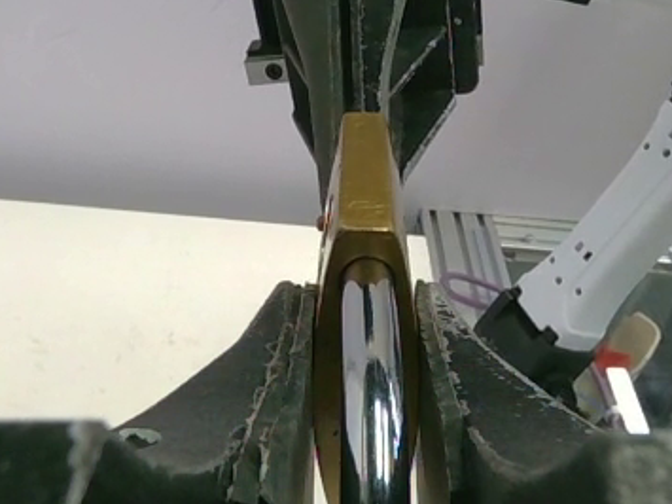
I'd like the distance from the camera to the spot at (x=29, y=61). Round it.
Depth: 75 centimeters.

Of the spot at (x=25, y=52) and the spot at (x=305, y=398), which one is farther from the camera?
The spot at (x=25, y=52) is farther.

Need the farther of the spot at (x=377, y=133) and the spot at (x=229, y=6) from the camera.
The spot at (x=229, y=6) is more distant.

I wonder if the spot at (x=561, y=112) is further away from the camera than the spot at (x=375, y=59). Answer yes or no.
Yes

